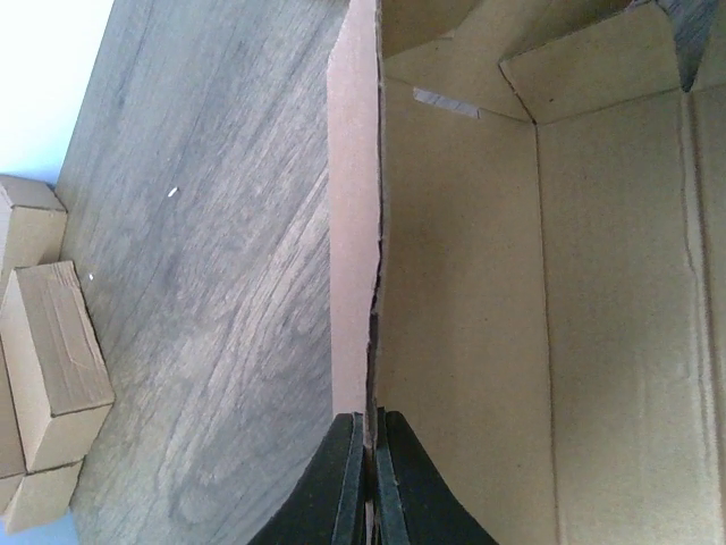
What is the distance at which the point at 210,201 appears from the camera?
1.039 ft

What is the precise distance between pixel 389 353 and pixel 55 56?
547 millimetres

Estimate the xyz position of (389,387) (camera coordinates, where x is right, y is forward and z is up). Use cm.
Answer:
(0.6, 12.1, -3.0)

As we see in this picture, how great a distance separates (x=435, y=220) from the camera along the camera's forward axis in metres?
0.134

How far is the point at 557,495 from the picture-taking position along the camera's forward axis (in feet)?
0.510

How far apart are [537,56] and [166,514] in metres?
0.397

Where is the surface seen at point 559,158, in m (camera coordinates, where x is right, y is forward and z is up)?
(0.070, 0.162, 0.043)

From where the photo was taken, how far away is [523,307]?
156 mm

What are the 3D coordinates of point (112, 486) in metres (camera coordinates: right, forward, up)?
(-0.241, 0.415, -0.198)

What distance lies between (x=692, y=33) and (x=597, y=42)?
35 millimetres

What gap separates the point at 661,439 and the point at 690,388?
1.9 centimetres

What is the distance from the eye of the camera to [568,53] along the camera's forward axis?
0.454 feet

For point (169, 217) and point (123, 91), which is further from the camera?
point (123, 91)

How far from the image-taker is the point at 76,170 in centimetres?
49.3

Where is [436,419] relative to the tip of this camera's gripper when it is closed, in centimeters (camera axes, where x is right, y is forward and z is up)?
(1.9, 3.3, -0.7)

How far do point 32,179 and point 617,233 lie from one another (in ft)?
2.101

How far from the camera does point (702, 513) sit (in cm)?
13.4

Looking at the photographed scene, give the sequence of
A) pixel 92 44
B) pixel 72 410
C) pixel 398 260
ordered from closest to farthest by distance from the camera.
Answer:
pixel 398 260 < pixel 72 410 < pixel 92 44

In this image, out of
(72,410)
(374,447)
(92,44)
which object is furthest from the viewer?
(92,44)

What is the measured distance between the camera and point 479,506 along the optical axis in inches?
5.33

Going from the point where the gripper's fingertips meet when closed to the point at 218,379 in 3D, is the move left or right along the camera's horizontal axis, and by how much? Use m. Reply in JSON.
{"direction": "left", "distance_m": 0.104}

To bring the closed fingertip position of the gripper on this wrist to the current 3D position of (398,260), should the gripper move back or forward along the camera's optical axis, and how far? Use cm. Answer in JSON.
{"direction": "forward", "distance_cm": 2.9}

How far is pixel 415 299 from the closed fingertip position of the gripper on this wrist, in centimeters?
4.5

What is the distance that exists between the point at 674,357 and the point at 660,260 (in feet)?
0.101

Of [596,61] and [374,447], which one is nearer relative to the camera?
[374,447]

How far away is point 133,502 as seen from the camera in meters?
0.387
